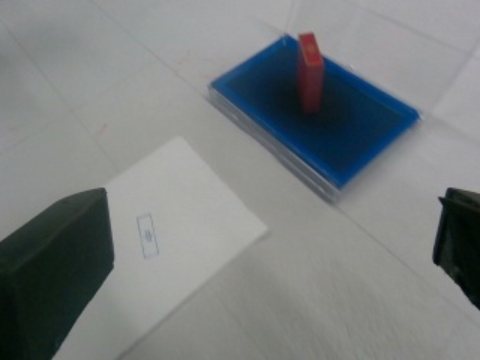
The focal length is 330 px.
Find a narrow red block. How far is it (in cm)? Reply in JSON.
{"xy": [309, 57], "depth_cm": 20.0}
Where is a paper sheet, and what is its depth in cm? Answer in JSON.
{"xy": [183, 224], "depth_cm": 21.4}
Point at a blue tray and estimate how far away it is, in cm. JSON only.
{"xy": [336, 138], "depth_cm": 21.8}
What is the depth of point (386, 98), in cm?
22.8
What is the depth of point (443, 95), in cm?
24.8
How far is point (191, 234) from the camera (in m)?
0.210
